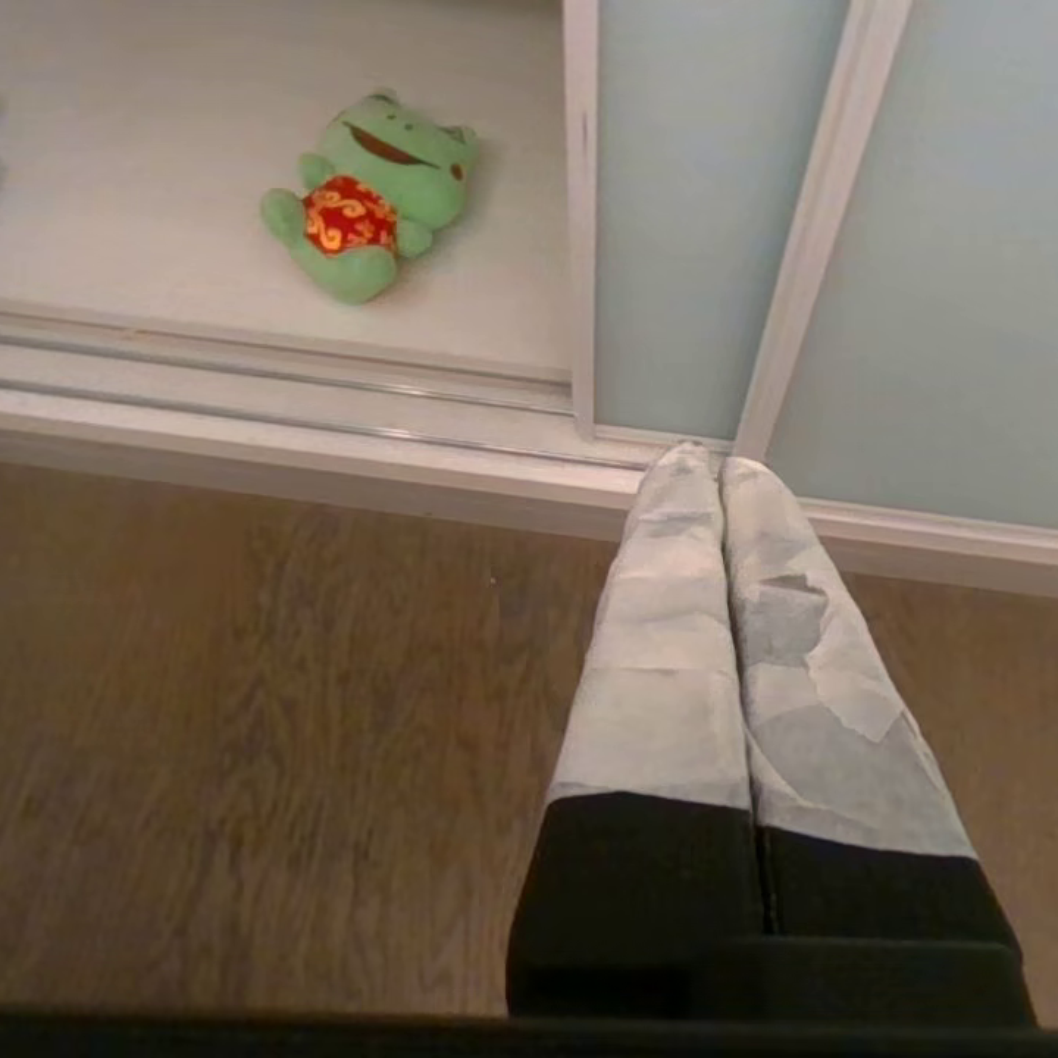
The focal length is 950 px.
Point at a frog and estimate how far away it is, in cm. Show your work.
Pixel: (388, 163)
Endpoints: (302, 270), (436, 124)
Size in pixels = √((436 − 302)² + (270 − 124)²) = 198 px
Actual size ≈ 16.5 cm
Distance = focal length × actual size ÷ size in pixels = 950 × 16.5 ÷ 198 = 79.2 cm
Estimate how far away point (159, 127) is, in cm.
86.7
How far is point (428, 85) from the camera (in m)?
0.91
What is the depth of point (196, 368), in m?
0.77
